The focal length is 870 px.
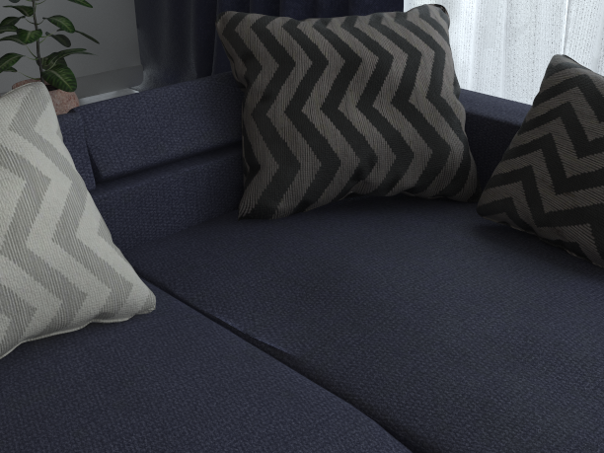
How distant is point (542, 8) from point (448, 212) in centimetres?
96

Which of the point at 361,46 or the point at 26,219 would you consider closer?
the point at 26,219

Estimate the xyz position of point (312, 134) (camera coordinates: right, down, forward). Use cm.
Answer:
(2, -20, 192)

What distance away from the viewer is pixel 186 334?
5.09 ft

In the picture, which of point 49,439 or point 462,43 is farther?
point 462,43

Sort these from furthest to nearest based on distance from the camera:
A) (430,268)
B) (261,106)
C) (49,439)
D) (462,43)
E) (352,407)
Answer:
(462,43) > (261,106) > (430,268) > (352,407) > (49,439)

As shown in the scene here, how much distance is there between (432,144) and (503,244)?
0.96 feet

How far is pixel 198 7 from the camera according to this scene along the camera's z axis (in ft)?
12.0

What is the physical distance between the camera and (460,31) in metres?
2.86

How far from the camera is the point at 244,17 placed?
2.01 metres

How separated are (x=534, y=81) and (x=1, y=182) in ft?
5.94

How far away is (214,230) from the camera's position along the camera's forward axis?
1949 millimetres

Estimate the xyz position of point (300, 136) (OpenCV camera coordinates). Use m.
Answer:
(0.00, -0.20, 1.92)

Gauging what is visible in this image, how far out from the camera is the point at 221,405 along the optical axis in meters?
1.36

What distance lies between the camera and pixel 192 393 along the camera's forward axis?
1384 millimetres

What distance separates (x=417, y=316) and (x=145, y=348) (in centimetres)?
48

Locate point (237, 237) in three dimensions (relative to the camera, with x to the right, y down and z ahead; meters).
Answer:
(-0.14, 0.02, 1.90)

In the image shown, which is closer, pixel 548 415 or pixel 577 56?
pixel 548 415

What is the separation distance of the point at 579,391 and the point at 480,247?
502 millimetres

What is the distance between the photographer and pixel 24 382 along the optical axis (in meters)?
1.39

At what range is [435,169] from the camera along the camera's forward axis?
1997 mm

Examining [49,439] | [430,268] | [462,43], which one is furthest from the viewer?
[462,43]

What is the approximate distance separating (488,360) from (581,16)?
1466mm
